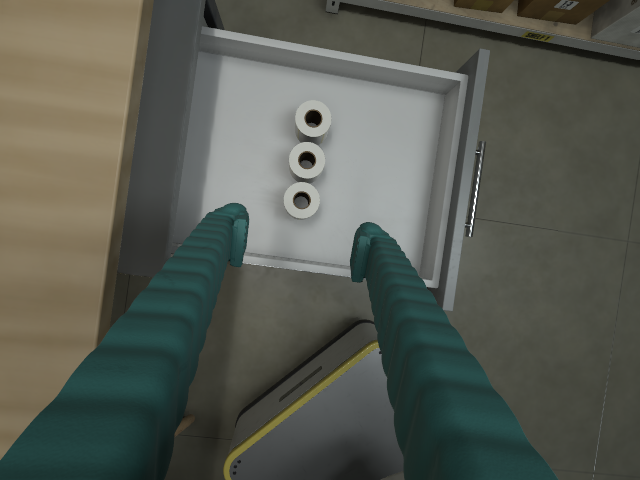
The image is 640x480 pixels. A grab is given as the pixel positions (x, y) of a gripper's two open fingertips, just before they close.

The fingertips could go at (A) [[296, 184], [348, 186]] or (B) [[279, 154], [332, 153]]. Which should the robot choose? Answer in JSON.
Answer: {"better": "B", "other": "slips"}

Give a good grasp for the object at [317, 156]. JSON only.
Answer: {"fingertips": [[283, 159], [329, 169]]}

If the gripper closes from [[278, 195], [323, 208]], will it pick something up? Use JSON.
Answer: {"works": true}

